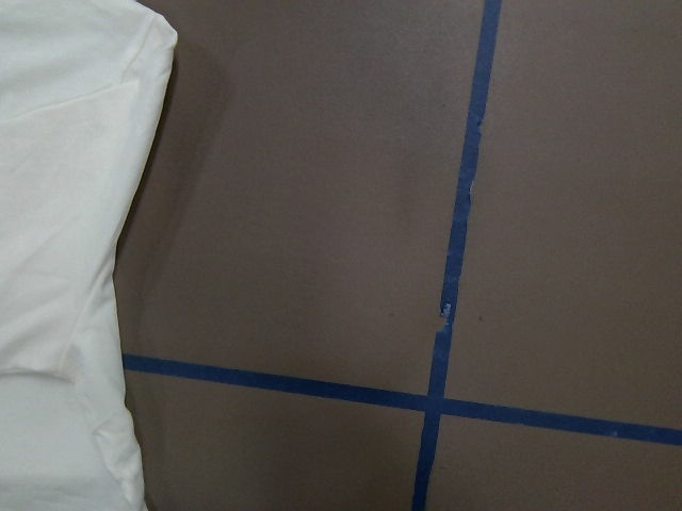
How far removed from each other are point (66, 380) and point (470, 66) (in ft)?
1.038

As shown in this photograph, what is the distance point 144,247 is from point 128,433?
11.5cm

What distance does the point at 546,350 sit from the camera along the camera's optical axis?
304mm

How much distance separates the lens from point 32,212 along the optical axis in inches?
12.10

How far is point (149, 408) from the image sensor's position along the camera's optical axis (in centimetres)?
31.0

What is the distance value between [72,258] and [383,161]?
20.1 cm

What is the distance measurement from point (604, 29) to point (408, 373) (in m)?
0.244

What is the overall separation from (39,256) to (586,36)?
36.4 cm

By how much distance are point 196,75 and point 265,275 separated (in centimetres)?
13.3

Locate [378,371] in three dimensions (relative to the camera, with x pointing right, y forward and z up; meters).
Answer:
(0.023, 0.307, -0.073)

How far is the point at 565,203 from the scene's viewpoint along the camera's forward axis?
0.303 meters

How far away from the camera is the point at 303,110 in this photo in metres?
0.307

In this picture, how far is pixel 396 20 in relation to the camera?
30.5 cm

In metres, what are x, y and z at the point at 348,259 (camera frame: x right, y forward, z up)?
(0.004, 0.307, -0.003)

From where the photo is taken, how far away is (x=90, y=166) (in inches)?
12.17

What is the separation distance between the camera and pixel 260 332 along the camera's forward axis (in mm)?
309

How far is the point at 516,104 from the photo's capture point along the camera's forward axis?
0.303 metres

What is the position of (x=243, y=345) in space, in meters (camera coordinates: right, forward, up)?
(-0.062, 0.309, -0.057)
